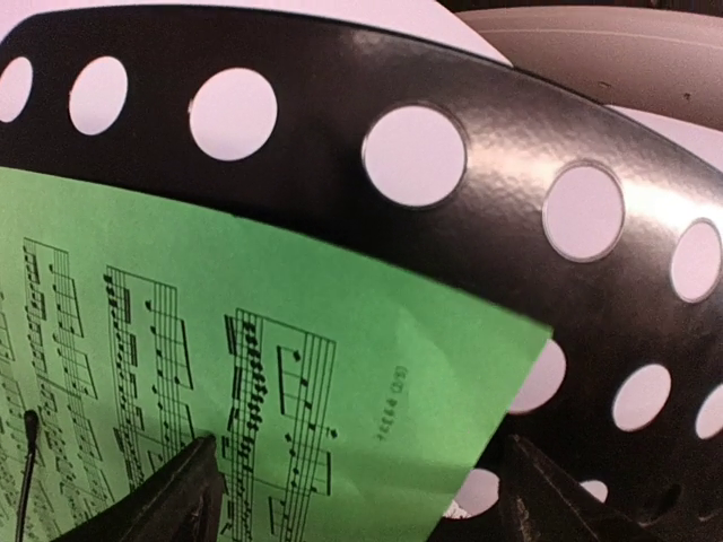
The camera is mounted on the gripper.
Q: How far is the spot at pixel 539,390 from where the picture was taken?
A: 8.7 cm
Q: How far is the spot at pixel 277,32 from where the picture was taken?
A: 7.5 cm
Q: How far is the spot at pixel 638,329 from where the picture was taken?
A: 8.2 cm
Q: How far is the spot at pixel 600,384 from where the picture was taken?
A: 8.6 cm
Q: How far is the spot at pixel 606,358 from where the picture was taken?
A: 8.5 cm
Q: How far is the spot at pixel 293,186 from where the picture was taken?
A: 8.1 cm
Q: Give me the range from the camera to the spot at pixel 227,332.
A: 8.6 cm
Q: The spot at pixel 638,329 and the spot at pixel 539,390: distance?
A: 3.2 cm
